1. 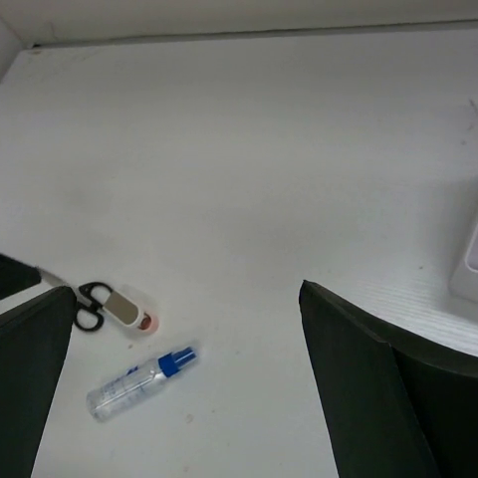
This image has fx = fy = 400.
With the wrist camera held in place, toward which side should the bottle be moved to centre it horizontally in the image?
right
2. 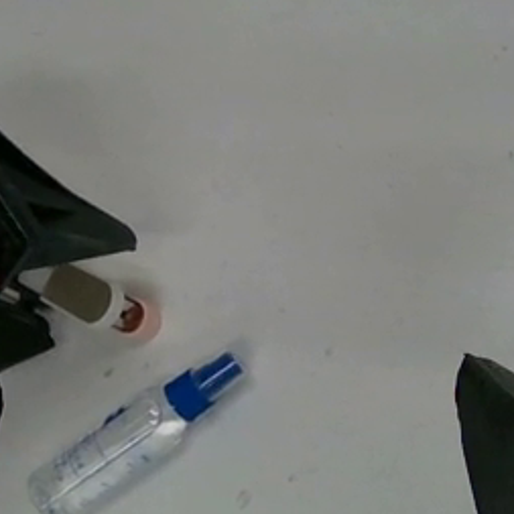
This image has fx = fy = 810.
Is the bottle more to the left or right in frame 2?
left
